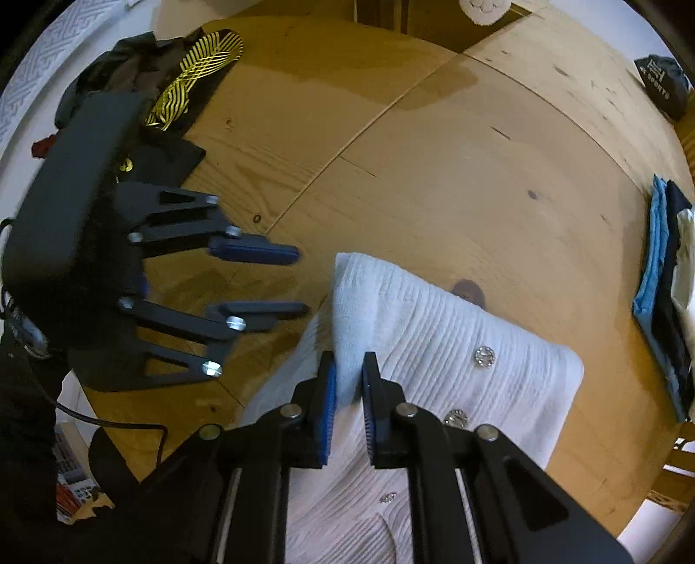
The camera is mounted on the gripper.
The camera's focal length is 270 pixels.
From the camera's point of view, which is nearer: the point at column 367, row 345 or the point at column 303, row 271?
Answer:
The point at column 367, row 345
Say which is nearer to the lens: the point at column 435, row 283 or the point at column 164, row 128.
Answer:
The point at column 435, row 283
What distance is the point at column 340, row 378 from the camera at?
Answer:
114 mm
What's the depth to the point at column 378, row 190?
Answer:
208 mm
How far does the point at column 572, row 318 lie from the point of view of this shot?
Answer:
171 mm
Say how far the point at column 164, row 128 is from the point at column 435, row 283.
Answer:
378 mm
